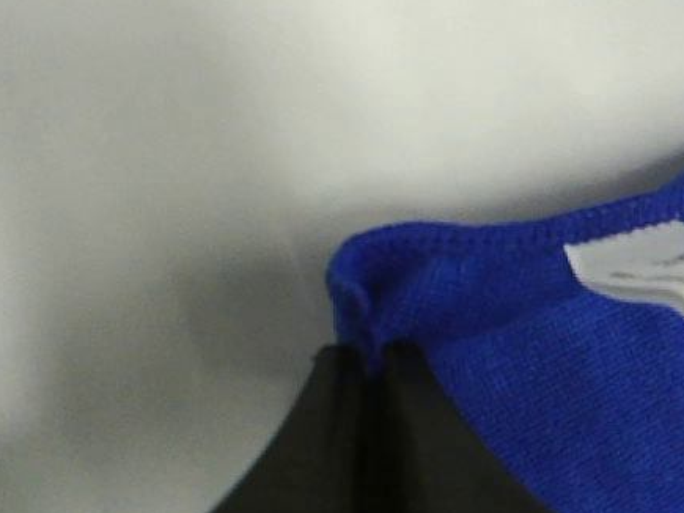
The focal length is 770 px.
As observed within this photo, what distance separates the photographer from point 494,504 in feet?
0.25

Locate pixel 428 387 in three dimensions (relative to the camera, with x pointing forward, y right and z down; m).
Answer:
(0.103, 0.011, 0.017)

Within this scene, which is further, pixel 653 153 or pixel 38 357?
pixel 653 153

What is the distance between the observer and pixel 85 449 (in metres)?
0.14

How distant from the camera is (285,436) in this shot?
91 mm

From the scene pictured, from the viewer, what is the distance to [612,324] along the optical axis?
0.496 feet

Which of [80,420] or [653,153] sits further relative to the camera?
[653,153]

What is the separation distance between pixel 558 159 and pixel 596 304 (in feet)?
0.10

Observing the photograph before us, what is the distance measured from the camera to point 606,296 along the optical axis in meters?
0.15

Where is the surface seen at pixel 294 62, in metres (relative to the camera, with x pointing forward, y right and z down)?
(0.146, -0.009, -0.037)

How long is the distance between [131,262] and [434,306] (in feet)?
0.18

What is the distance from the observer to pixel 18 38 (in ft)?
0.43

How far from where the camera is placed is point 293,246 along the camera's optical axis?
14.6cm

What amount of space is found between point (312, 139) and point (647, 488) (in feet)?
0.30

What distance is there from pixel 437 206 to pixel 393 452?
0.233ft

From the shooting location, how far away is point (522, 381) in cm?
14.7

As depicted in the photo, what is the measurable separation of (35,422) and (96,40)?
0.216 feet

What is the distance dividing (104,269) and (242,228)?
2.5 cm

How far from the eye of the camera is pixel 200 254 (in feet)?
0.46

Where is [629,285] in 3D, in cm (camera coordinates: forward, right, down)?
(14.9, 5.5, 0.6)
